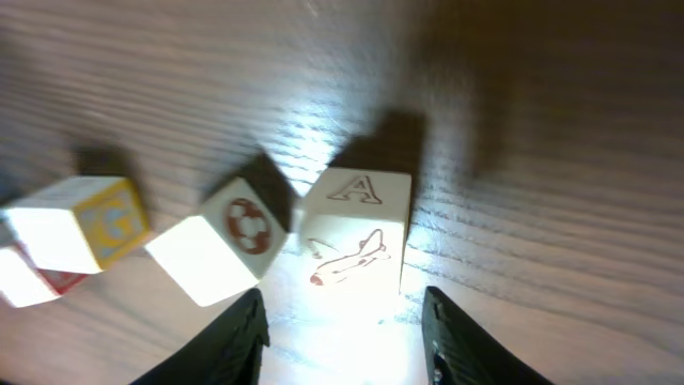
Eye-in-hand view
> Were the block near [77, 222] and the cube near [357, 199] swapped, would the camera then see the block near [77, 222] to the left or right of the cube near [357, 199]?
right
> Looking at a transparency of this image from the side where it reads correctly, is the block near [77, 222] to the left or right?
left
